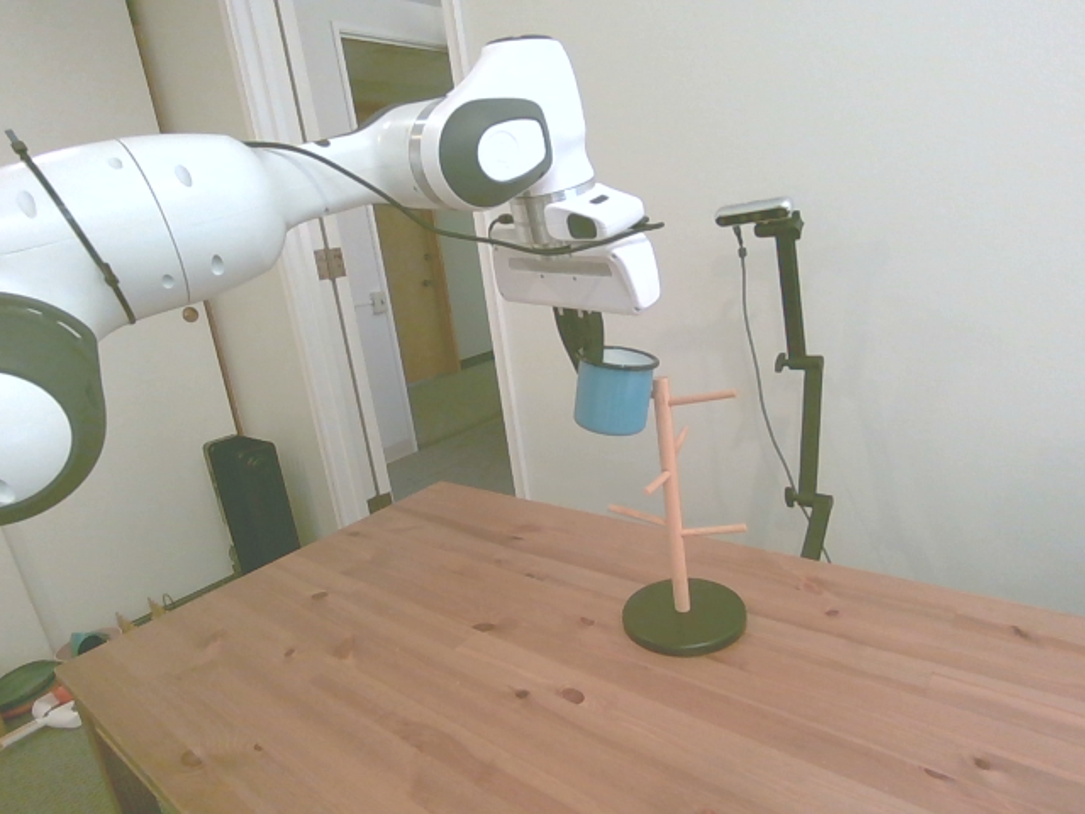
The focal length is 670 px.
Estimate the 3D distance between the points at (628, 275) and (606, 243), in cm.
3.6
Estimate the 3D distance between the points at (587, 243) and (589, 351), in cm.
13.5
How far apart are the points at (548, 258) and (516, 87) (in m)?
0.173
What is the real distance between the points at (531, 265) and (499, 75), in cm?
20.0
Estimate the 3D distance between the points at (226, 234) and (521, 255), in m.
0.340
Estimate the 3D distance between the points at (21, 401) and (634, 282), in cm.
46.3
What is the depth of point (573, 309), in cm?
70.8
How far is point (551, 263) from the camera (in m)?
0.689
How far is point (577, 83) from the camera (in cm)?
60.1
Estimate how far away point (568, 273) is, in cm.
67.7
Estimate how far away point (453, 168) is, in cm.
53.9
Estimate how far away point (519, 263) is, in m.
0.721
